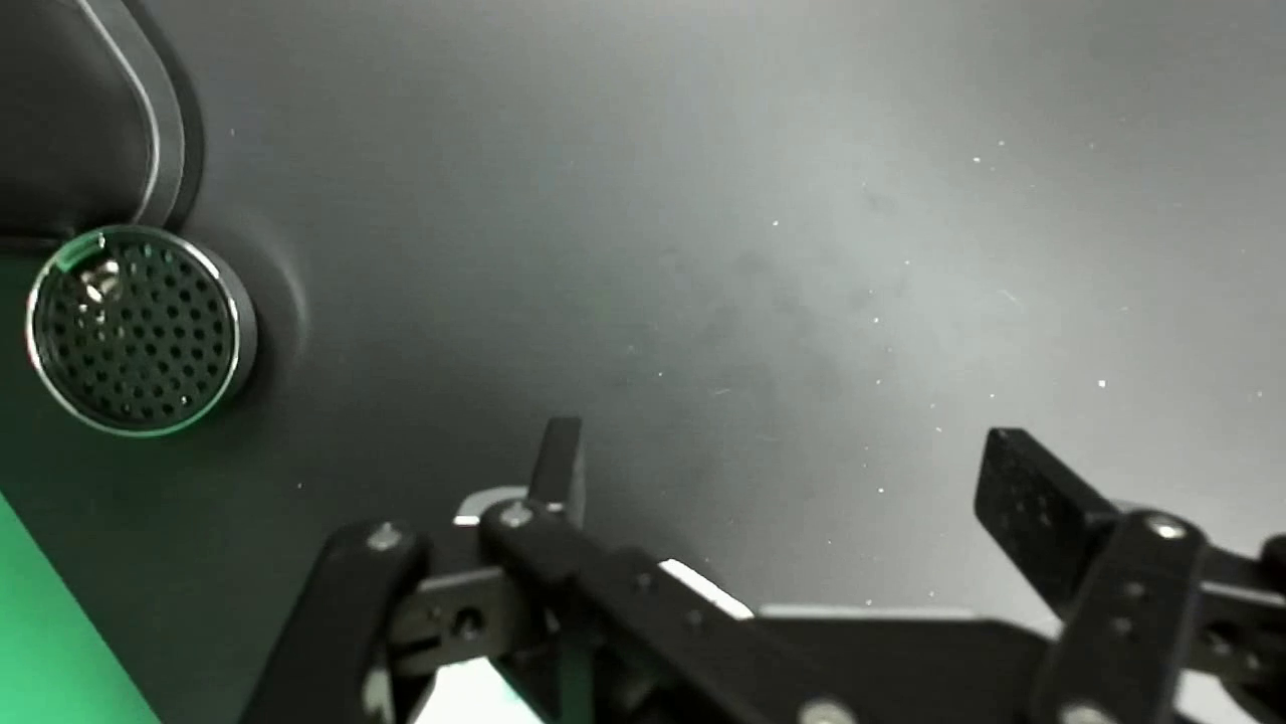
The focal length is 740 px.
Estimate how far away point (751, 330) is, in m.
0.348
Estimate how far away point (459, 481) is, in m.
0.356
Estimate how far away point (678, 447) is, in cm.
35.4
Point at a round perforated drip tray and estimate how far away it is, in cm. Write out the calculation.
Position in the image: (140, 333)
Edge pixels: (72, 239), (204, 415)
Apparent size = √((204 - 72)² + (415 - 239)²) = 220 px
Physical size ≈ 9.0 cm
Depth = focal length × physical size / apparent size = 740 × 9.0 / 220 = 30.3 cm
